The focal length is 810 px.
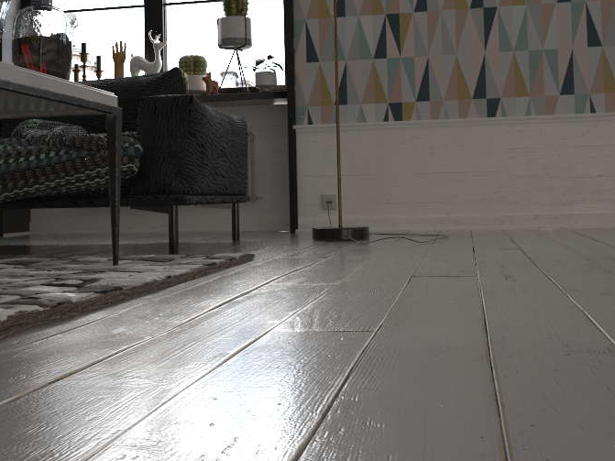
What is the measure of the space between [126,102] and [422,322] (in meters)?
2.49

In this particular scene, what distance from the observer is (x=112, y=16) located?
123 ft

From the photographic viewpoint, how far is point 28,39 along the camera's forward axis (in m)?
2.15

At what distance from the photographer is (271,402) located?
2.62 feet

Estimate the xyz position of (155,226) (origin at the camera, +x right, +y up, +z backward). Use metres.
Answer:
(-0.93, 0.02, -4.98)

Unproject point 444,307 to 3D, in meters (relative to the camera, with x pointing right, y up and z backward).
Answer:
(0.24, -0.13, -1.44)

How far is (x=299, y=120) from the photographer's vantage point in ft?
14.8

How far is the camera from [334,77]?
4456 millimetres

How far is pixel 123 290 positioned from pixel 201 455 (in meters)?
1.03

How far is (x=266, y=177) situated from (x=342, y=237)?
139 centimetres

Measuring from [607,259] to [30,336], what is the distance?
1.68 m

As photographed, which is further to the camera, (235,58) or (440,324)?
(235,58)

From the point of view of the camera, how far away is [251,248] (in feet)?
10.4

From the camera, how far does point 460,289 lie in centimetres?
168

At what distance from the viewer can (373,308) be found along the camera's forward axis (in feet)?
4.71

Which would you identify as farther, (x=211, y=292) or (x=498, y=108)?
(x=498, y=108)

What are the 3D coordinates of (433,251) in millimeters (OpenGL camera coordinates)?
(427, -70, -2778)

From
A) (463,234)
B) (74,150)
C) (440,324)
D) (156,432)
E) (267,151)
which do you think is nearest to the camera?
(156,432)

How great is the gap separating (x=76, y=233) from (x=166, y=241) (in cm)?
149

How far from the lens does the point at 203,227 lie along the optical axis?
16.1 ft

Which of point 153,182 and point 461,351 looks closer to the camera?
point 461,351

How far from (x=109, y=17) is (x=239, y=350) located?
38858 mm

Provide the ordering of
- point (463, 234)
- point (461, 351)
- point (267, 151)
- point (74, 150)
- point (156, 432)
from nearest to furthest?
point (156, 432)
point (461, 351)
point (74, 150)
point (463, 234)
point (267, 151)
